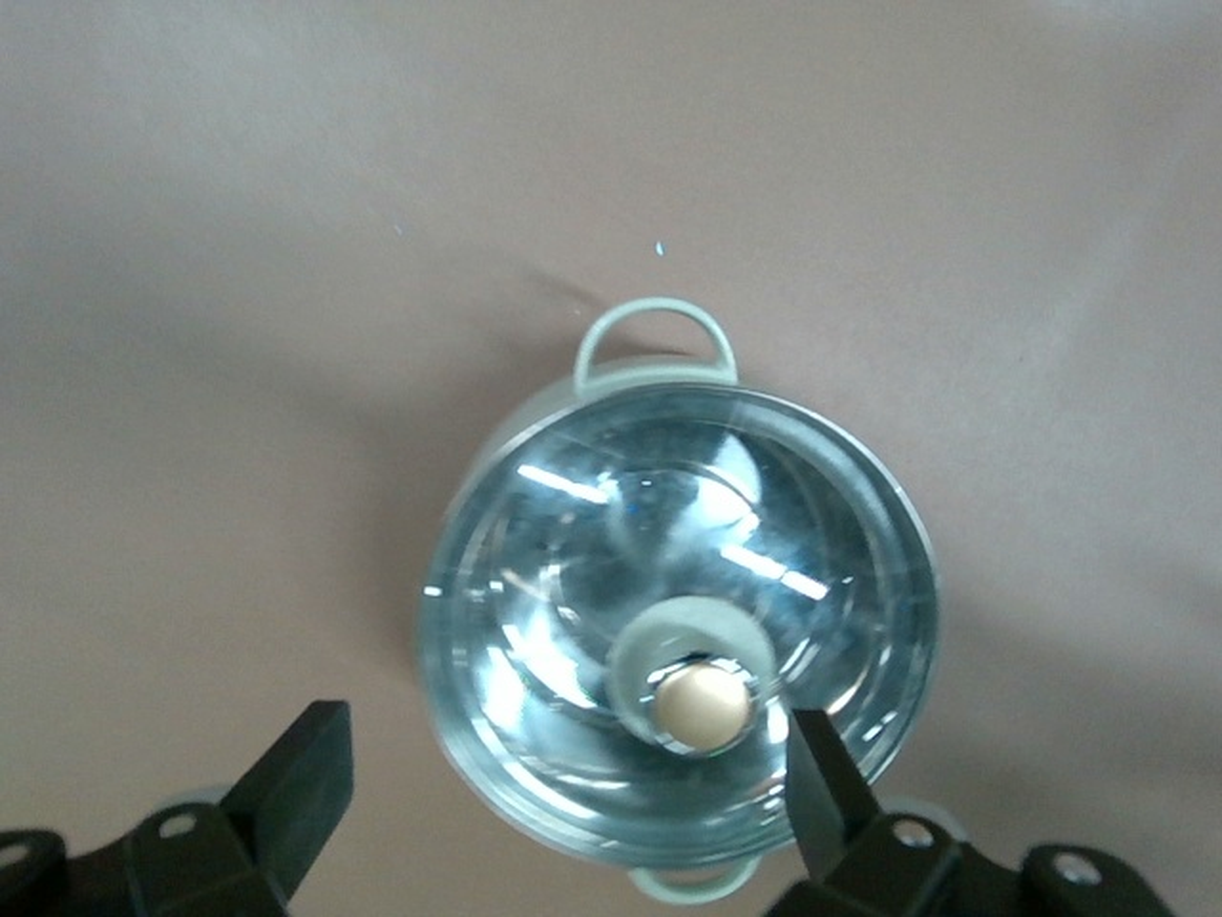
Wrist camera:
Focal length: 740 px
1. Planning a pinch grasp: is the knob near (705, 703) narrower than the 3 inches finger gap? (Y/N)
Y.
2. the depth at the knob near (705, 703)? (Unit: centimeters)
28.0 centimeters, roughly.
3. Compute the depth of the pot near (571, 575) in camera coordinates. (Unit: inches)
The depth is 17.0 inches.
